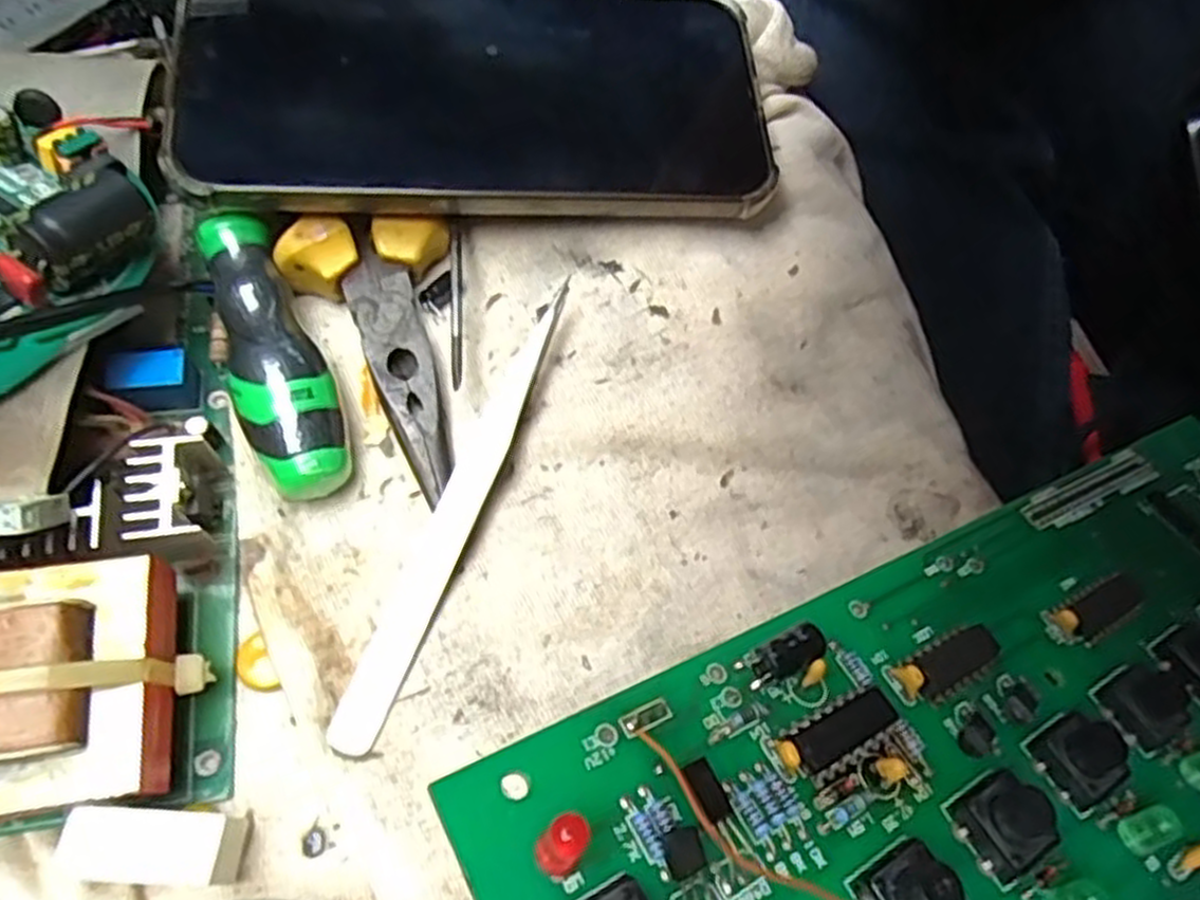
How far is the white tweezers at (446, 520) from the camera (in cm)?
21.3
